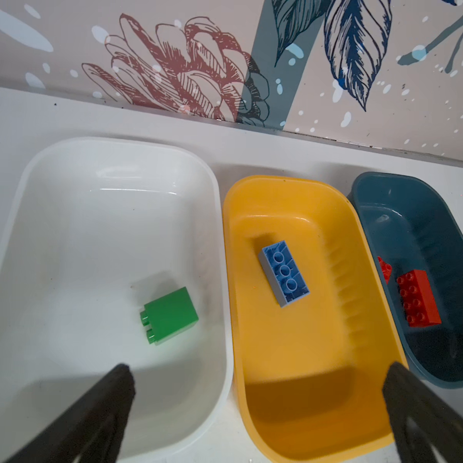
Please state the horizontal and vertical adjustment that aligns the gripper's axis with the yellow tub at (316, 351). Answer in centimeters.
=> 6.8 to the right, 15.5 down
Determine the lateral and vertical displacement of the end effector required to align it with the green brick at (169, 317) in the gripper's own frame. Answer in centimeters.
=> 7.4 to the left, 8.1 down
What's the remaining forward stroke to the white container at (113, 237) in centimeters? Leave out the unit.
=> 18.1
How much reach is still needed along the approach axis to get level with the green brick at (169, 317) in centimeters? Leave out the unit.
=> 10.9
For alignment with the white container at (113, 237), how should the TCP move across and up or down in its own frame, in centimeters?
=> 14.8 to the left, 4.5 down
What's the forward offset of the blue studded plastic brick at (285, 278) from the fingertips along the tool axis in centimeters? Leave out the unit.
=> 17.9
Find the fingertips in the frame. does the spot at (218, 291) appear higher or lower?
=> higher
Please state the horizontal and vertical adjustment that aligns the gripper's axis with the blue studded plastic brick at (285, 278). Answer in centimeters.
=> 3.6 to the right, 9.6 down
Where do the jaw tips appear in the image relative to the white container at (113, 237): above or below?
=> below
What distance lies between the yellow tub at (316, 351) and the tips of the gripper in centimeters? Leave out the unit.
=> 21.7
